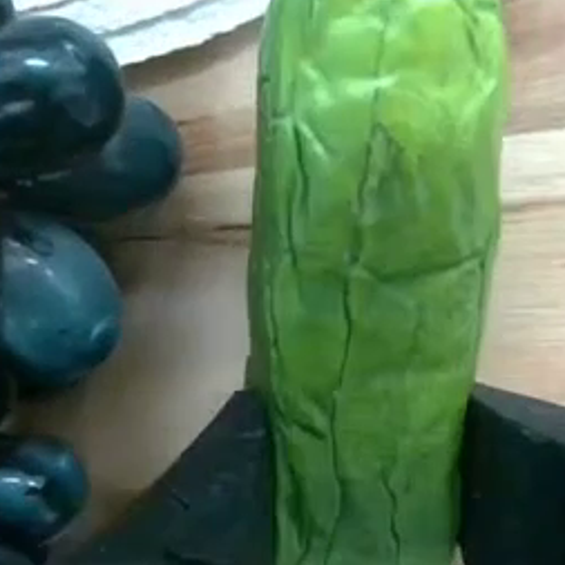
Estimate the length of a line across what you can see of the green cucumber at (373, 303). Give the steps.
Real size ≈ 2.9 cm
Endpoints: (249, 297), (483, 310)
Apparent size = √((483 - 249)² + (310 - 297)²) = 234 px
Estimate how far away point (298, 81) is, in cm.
8.0
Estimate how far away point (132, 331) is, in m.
0.129
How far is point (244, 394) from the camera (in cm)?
10.1
